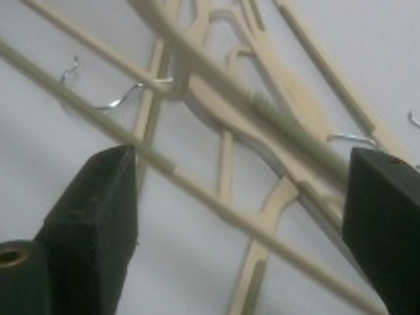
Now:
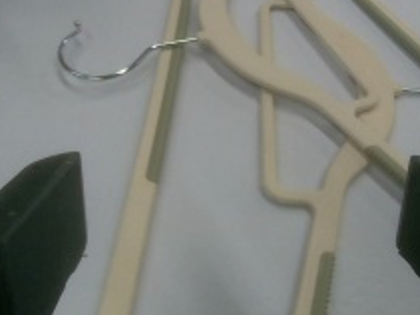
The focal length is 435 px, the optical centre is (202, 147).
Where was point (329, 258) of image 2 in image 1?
[262, 265]
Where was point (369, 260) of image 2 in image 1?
[290, 267]
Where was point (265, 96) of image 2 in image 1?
[226, 133]
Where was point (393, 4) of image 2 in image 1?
[337, 58]
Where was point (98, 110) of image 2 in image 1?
[92, 135]
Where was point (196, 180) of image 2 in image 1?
[167, 199]
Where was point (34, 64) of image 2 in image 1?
[39, 90]
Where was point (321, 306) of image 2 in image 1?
[252, 299]
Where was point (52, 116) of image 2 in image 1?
[54, 138]
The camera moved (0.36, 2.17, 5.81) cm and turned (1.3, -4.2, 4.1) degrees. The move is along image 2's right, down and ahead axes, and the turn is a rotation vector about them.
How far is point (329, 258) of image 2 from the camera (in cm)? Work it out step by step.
Match in image 1: (262, 265)
Lens distortion: small
Corrected for the turn = (262, 265) rotated by (-1.3, 4.2, -4.1) degrees = (304, 272)
Disparity in x = 304 - 329 = -25 px
Pixels from centre = 304 - 202 = 102 px
Depth = (focal length · move right - pixels from centre · move ahead) / disparity = (435 · 0.36 - 102 · 5.81) / (-25) = (156.6 - 592.62) / (-25) = -436.02 / (-25) = 17.4 cm
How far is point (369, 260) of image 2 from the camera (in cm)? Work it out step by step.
Match in image 1: (290, 267)
Lens distortion: small
Corrected for the turn = (290, 267) rotated by (-1.3, 4.2, -4.1) degrees = (333, 272)
Disparity in x = 333 - 369 = -36 px
Pixels from centre = 333 - 202 = 131 px
Depth = (focal length · move right - pixels from centre · move ahead) / disparity = (435 · 0.36 - 131 · 5.81) / (-36) = (156.6 - 761.11) / (-36) = -604.51 / (-36) = 16.8 cm
